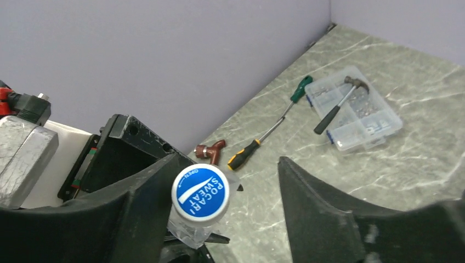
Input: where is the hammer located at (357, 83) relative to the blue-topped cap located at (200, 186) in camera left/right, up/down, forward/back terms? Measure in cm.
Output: 29.5 cm to the right, 13.5 cm up, 42.4 cm forward
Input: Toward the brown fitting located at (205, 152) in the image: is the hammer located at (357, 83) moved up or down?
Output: down
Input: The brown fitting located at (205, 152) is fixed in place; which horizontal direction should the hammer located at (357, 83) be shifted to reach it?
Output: left
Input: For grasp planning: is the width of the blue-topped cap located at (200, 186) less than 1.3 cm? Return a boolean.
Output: false
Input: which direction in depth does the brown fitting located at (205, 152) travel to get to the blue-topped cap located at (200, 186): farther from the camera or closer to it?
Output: closer
